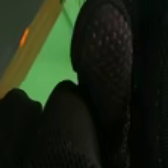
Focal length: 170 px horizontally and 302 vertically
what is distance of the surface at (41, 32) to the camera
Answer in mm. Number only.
379
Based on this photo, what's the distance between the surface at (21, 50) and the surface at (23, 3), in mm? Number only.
81
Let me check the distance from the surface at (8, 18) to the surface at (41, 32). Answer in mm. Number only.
136
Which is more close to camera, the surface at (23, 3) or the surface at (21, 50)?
surface at (23, 3)
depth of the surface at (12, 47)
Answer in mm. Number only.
291
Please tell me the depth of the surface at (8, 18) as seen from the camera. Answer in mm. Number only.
245
